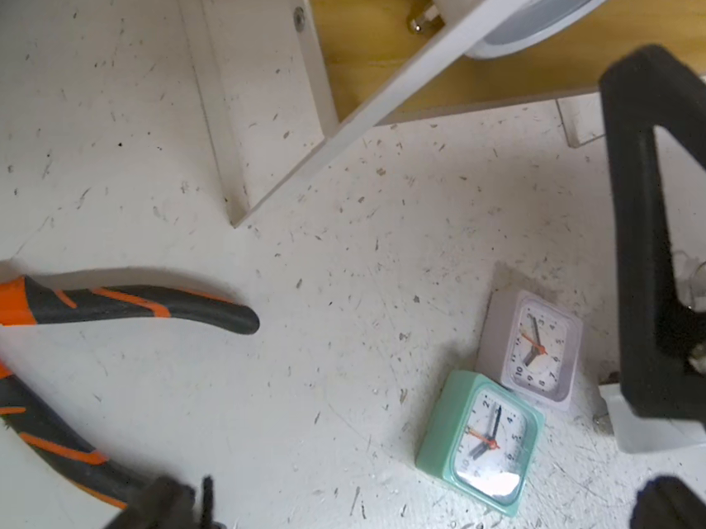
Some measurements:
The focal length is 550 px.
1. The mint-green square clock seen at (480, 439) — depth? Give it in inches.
12.5
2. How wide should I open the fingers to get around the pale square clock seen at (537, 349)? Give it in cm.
6.9
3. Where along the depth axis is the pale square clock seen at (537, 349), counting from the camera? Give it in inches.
14.1
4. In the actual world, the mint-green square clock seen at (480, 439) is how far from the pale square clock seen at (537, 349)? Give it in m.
0.069
